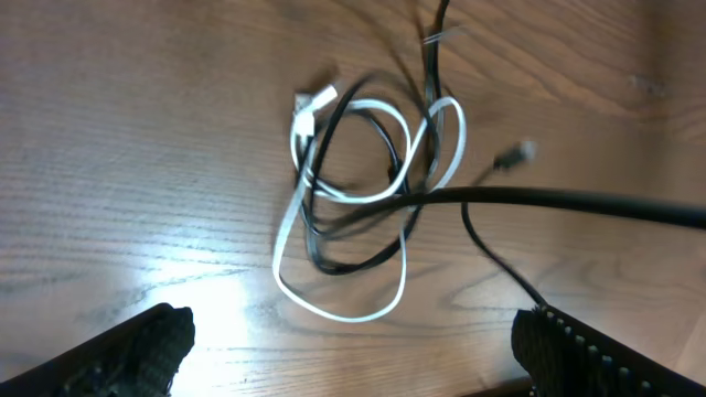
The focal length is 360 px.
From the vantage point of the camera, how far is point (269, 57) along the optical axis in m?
0.232

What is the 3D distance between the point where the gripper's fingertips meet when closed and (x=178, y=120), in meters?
0.186

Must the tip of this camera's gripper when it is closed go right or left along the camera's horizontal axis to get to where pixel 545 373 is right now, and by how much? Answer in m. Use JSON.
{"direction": "right", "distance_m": 0.044}

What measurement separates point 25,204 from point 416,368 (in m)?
0.373

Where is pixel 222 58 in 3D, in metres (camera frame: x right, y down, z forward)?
(-0.083, -0.087, 0.221)

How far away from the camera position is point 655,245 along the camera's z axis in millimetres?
548

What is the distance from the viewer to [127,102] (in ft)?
0.679

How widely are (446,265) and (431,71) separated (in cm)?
18.9

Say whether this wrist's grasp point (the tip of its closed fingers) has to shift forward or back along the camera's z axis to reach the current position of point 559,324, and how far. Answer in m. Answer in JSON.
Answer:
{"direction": "back", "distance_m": 0.017}

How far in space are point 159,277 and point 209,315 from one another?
50 millimetres

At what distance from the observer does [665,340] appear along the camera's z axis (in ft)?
2.274

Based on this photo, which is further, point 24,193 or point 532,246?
point 532,246

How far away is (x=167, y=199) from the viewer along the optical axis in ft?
0.766

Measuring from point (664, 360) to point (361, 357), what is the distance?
74.7 centimetres

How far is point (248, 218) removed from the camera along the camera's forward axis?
0.261 meters

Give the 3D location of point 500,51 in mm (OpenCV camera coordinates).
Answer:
(124, -127, 307)

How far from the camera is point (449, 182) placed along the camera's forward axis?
331 millimetres

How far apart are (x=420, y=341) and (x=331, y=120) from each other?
26.0 cm

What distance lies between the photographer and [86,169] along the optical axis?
20.9cm

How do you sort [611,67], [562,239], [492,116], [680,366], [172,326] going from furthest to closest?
1. [680,366]
2. [562,239]
3. [611,67]
4. [492,116]
5. [172,326]

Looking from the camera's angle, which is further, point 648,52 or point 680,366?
point 680,366

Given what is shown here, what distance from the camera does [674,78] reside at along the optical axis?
1.403ft

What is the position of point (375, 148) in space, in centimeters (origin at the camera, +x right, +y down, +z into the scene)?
(1.6, -4.0, 28.6)

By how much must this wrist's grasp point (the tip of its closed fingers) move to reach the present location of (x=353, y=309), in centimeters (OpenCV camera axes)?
(-0.1, 6.9, 23.6)

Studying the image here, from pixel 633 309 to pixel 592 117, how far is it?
0.395m

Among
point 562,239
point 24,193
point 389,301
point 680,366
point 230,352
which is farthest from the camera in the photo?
point 680,366
